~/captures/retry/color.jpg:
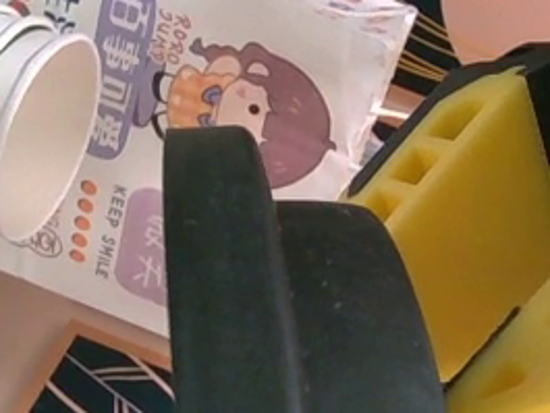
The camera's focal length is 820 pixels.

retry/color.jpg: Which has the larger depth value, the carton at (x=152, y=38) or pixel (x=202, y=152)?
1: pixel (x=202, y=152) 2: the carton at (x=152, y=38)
2
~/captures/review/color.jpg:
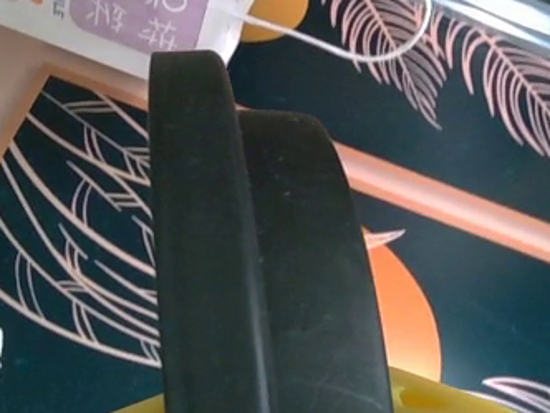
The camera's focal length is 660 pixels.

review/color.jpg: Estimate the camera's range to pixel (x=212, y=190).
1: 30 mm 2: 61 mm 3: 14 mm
2
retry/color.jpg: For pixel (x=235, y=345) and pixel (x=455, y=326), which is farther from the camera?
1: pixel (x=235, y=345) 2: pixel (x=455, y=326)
2
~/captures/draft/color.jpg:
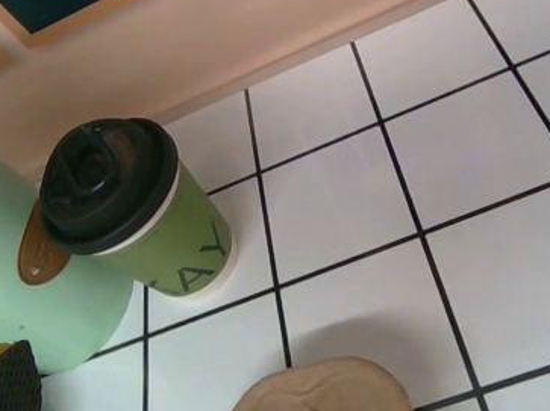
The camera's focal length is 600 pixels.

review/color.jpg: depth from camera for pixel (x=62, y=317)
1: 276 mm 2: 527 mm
2
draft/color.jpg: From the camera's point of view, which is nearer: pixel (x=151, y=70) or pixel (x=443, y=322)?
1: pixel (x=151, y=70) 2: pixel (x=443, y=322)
2
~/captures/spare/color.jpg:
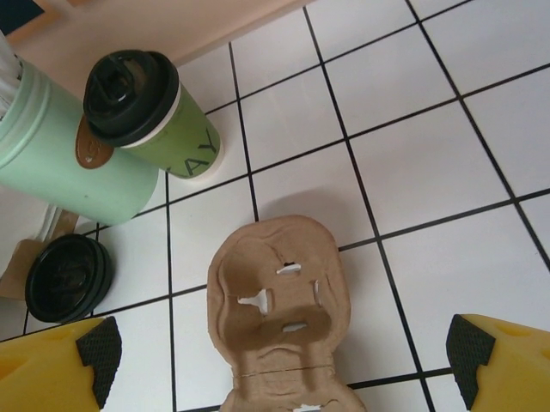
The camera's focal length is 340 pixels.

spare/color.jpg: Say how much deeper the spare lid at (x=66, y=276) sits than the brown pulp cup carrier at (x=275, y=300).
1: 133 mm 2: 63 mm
2
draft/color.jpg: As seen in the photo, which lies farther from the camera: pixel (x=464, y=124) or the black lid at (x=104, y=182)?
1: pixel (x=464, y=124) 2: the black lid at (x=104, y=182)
1
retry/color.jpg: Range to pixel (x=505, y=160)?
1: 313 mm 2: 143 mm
2
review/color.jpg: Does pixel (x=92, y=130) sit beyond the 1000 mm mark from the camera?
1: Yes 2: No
2
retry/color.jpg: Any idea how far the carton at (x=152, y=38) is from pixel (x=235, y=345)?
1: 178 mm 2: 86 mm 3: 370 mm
3
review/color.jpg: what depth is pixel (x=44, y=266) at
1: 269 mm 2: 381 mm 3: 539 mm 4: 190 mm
3
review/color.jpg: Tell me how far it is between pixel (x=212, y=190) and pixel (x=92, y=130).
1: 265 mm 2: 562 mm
2
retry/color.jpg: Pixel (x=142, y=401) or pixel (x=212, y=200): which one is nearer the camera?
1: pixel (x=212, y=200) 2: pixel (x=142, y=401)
1
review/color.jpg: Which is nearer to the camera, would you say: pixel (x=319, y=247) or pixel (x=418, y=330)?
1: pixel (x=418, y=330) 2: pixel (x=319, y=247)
2
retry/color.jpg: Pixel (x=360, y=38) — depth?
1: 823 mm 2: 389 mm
2
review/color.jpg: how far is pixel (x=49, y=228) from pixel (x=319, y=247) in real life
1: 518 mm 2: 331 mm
1
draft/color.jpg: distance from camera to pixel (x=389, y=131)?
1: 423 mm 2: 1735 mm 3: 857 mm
1
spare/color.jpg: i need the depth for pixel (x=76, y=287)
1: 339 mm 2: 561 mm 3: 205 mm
1
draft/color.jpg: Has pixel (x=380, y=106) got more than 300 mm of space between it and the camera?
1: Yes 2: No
1
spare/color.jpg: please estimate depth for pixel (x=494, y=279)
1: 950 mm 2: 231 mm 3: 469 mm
2
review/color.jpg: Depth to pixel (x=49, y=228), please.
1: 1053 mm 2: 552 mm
2
